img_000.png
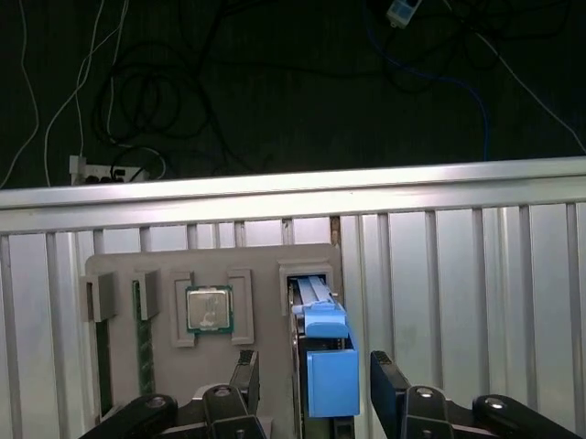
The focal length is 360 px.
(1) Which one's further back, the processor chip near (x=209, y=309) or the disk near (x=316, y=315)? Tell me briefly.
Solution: the processor chip
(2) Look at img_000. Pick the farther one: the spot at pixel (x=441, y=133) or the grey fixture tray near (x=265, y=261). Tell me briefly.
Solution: That would be the spot at pixel (x=441, y=133).
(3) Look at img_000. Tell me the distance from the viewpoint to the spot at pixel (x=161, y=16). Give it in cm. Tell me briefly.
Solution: Looks like 112.5 cm.
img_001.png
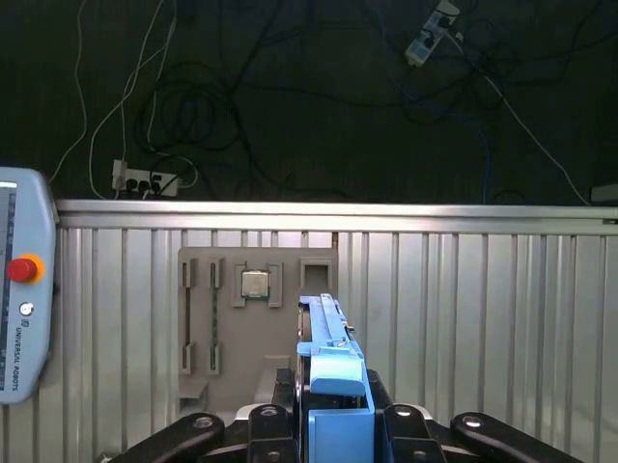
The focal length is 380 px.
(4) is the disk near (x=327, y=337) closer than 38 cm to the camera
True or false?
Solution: True.
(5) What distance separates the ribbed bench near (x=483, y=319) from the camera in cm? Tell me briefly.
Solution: The depth is 50.3 cm.
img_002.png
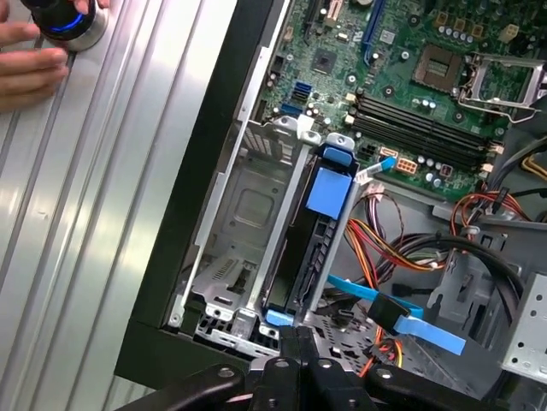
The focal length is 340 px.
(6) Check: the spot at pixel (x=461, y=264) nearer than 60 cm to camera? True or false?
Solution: True.
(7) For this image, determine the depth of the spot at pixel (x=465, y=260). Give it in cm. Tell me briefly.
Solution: Close to 30.3 cm.
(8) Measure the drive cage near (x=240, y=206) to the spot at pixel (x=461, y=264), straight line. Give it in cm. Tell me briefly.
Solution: approx 22.0 cm
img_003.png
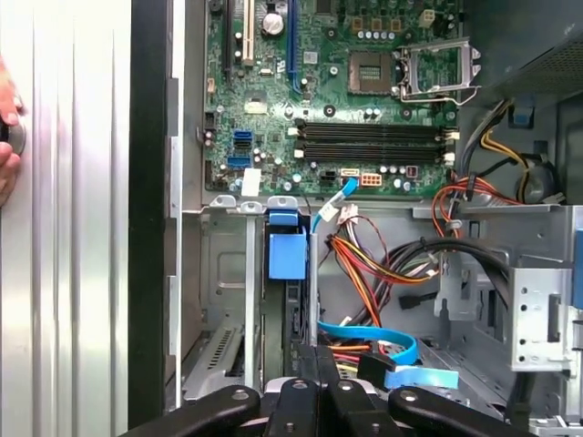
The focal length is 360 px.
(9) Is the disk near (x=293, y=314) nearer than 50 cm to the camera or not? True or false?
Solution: True.
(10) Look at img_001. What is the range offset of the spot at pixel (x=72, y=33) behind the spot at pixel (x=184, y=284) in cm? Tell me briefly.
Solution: The spot at pixel (x=72, y=33) sits 85.6 cm further back.
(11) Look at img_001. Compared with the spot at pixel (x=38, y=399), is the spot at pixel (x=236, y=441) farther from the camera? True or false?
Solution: False.
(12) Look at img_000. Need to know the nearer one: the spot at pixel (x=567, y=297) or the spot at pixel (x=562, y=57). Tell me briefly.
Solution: The spot at pixel (x=567, y=297) is the nearer one.
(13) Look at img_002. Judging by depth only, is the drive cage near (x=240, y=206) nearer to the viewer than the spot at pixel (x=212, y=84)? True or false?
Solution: False.
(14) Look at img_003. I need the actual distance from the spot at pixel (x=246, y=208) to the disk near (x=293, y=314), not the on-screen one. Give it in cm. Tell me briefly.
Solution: They're about 7.0 cm apart.
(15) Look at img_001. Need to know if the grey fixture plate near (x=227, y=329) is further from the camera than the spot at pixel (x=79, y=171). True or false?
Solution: False.
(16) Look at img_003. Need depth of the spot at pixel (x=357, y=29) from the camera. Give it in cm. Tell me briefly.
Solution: Close to 34.5 cm.
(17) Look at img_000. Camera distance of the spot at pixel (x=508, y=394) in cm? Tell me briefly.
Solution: Approximately 30.2 cm.
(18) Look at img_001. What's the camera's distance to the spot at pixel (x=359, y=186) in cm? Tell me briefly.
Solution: Estimated at 132.7 cm.
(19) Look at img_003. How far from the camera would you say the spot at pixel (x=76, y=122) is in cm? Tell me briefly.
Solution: About 36.2 cm from the camera.
